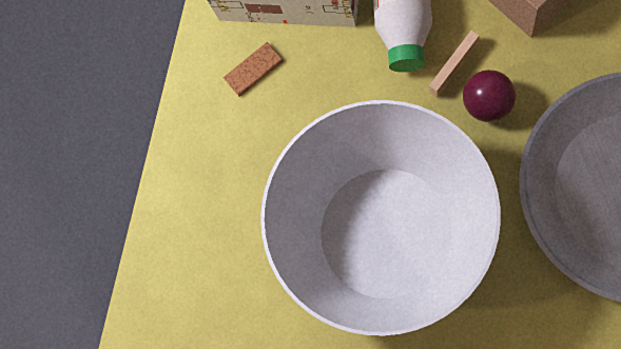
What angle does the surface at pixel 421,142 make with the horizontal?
66°
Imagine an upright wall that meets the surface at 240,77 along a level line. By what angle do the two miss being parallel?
90°
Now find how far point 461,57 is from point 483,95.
5.1 centimetres
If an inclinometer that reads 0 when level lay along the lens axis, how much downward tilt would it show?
73°
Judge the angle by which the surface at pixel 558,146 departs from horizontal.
27°
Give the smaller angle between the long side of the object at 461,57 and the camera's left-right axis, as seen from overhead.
52°
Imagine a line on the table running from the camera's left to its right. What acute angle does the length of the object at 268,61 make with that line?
39°
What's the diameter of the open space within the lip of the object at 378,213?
17.0 centimetres
